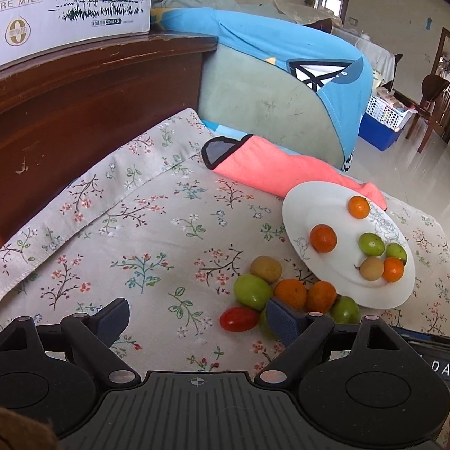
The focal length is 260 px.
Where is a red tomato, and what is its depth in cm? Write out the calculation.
Location: (237, 319)
Edges: (239, 306), (239, 332)
Size in pixels = 332 - 306 = 26 px
Real size ≈ 2.1 cm
Depth = focal length · real size / size in pixels = 260 · 2.1 / 26 = 21.0 cm
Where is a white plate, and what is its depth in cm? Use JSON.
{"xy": [312, 204], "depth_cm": 31.5}
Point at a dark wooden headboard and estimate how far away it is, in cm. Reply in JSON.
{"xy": [14, 136], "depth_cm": 18.1}
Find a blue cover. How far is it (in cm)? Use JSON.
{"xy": [289, 46], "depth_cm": 32.8}
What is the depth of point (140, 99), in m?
0.32
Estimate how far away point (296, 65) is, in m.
0.35
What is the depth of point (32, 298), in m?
0.20
